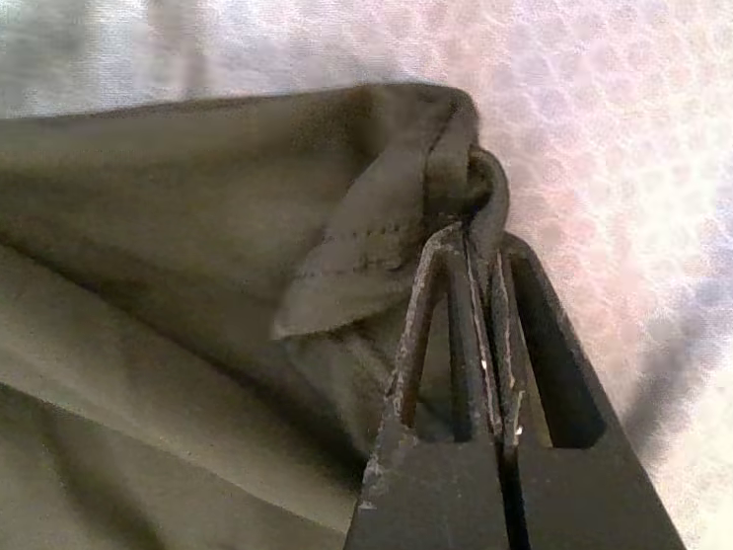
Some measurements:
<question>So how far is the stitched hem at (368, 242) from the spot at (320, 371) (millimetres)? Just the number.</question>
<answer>31</answer>
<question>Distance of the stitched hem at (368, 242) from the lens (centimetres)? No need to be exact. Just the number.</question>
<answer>13</answer>
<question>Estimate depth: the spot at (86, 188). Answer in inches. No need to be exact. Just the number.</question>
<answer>5</answer>
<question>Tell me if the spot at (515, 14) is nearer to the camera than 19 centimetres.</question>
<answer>yes</answer>
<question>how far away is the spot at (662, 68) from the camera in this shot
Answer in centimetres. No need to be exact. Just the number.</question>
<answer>14</answer>
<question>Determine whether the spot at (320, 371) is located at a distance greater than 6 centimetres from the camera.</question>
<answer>yes</answer>
